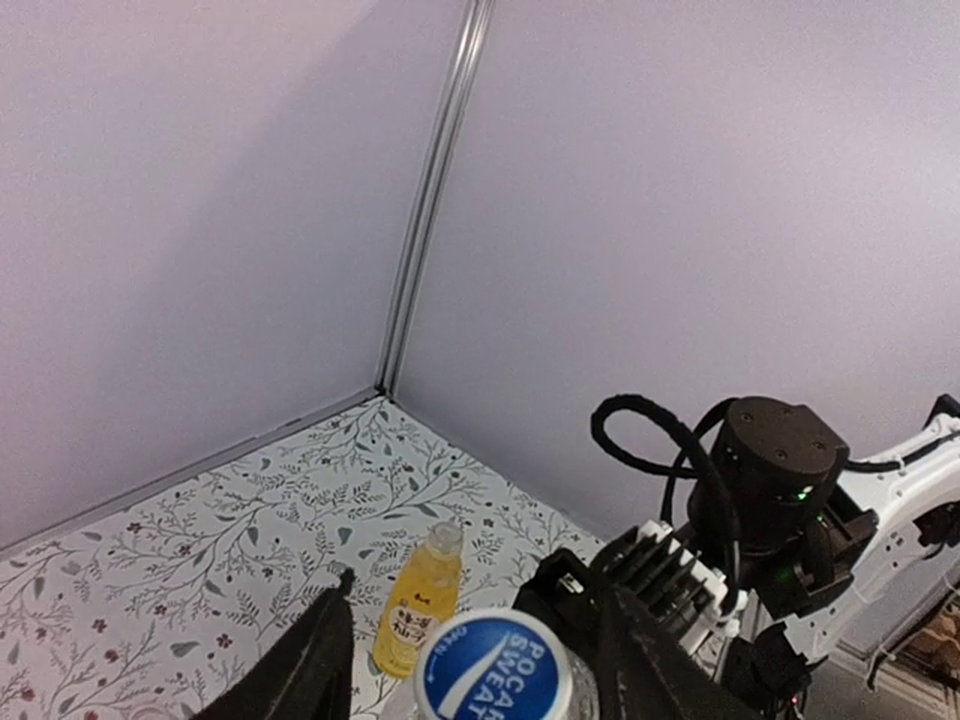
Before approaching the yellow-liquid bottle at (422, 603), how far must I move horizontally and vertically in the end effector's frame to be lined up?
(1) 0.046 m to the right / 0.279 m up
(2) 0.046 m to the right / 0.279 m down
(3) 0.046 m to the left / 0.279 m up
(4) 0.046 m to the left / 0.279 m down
4
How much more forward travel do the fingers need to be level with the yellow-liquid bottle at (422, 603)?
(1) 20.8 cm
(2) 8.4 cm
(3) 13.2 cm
1
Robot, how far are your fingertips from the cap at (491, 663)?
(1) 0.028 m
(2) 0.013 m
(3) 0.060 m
2
